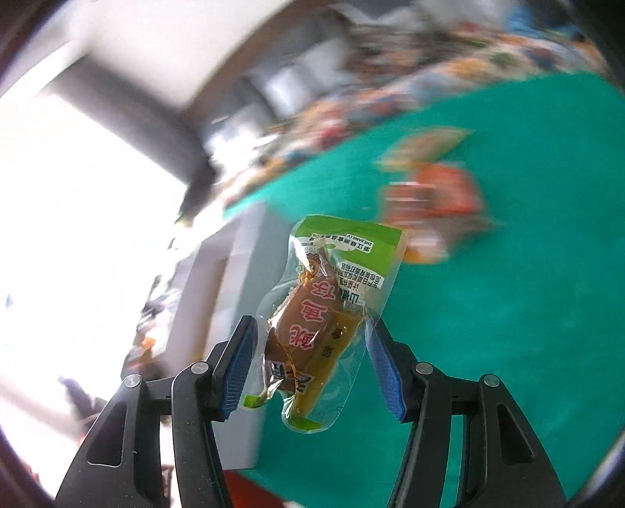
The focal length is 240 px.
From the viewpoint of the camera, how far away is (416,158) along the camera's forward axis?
0.336 m

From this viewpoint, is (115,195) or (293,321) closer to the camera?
(293,321)

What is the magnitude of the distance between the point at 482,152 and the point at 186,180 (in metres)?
1.946

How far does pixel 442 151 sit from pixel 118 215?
197.7 cm

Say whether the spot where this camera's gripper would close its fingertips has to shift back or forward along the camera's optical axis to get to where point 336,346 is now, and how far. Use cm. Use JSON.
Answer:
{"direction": "back", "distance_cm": 2.6}

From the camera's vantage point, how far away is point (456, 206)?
0.836 feet

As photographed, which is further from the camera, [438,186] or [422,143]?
[422,143]

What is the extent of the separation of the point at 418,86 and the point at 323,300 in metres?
0.832

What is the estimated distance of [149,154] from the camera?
1442mm

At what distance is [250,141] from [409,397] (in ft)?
4.869

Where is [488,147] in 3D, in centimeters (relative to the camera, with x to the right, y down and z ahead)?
(27.5, -16.9, 26.6)

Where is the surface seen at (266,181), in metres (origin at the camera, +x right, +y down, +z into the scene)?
(-0.199, -0.354, 1.072)

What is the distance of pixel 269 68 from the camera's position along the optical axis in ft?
3.363

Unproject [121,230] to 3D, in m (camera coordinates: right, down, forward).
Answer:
(-1.422, -0.208, 1.413)

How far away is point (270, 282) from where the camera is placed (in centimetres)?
44.8

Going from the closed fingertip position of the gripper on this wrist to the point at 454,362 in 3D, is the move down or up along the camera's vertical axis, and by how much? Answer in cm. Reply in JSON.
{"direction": "down", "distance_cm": 7.1}

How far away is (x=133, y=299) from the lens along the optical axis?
4.795 ft

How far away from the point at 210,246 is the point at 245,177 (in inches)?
25.34

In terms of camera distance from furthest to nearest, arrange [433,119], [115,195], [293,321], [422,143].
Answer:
1. [115,195]
2. [433,119]
3. [422,143]
4. [293,321]

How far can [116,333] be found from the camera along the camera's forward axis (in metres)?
1.286

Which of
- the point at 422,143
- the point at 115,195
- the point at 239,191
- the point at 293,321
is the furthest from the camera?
the point at 115,195

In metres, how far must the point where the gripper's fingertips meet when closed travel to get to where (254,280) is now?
0.305

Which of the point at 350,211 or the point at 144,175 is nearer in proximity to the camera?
the point at 350,211

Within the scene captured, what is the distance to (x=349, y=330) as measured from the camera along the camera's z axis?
10.4 centimetres

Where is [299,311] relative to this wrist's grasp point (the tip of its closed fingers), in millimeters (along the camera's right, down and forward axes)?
(-6, -12, -20)

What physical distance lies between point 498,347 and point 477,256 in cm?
10.7

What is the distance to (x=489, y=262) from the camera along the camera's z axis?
8.56 inches
